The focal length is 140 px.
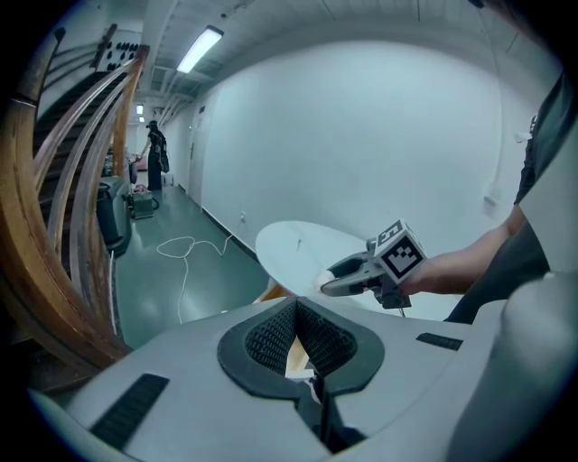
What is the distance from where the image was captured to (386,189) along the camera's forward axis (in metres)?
0.666

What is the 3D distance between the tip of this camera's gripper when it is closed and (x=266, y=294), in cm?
39.0

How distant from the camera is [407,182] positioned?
1.932 feet

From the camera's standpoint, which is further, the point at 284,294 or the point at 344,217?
the point at 344,217

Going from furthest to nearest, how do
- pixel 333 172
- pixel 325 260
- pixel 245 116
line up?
pixel 245 116 → pixel 333 172 → pixel 325 260

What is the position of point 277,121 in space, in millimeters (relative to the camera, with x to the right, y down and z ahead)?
(-124, -916, 966)

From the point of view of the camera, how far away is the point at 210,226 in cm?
181.8

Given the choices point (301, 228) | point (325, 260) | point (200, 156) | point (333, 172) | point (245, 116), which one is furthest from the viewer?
point (200, 156)

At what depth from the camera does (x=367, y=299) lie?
354mm

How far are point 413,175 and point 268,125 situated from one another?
1.159 meters

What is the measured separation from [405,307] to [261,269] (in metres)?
1.320

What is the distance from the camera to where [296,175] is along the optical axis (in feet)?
3.201

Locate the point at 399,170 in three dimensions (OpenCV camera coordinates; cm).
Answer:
(58.5, -32.5, 60.0)

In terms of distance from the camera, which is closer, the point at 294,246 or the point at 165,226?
the point at 294,246

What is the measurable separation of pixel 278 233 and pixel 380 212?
1.951ft

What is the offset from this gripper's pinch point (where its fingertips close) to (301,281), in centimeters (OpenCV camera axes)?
(1.6, 9.1, 25.5)

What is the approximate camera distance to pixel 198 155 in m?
1.966

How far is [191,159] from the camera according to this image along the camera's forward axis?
218.5cm

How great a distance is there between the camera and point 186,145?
234.0cm

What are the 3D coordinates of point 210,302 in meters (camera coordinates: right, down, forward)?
(-0.626, 0.558, 0.886)

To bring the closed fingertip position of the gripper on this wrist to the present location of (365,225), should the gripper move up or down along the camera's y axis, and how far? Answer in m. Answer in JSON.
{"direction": "up", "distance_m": 0.084}

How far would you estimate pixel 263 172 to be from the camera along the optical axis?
115.9 centimetres

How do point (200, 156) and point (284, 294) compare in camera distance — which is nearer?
point (284, 294)

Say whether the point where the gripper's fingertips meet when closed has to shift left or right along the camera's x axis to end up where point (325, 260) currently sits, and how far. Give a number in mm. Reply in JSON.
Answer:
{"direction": "right", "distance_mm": 114}

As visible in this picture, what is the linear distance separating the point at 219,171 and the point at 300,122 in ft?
4.138

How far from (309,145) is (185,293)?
1467mm

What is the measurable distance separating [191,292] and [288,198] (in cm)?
110.1
